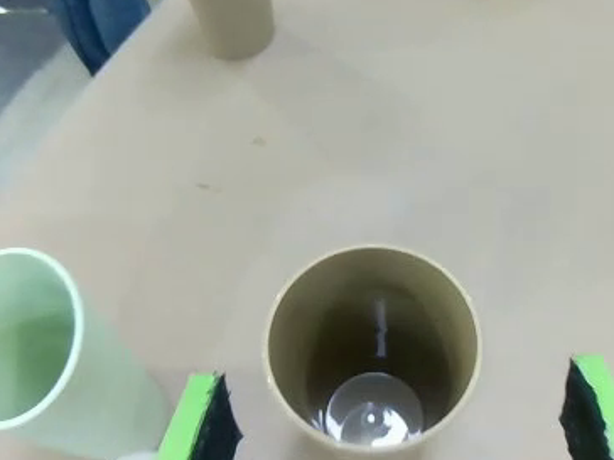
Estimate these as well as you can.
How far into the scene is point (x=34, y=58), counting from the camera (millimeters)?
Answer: 1905 mm
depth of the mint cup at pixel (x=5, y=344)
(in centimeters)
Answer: 30.8 cm
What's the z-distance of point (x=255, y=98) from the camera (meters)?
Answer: 0.513 m
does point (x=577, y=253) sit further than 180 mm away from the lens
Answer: yep
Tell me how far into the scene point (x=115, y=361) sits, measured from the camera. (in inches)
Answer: 11.6 in
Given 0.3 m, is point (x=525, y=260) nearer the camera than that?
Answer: nope
